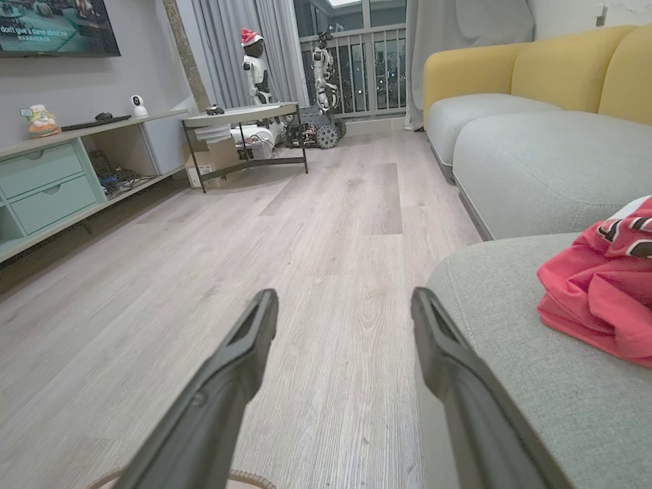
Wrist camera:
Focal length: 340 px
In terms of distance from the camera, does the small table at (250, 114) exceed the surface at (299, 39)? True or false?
false
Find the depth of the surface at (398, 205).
The surface at (398, 205) sits about 164.6 centimetres away.
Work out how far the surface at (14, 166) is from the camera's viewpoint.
Looks like 136.6 centimetres.
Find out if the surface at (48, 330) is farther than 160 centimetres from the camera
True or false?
false
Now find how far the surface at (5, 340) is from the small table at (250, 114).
Around 153.0 centimetres, point to point.
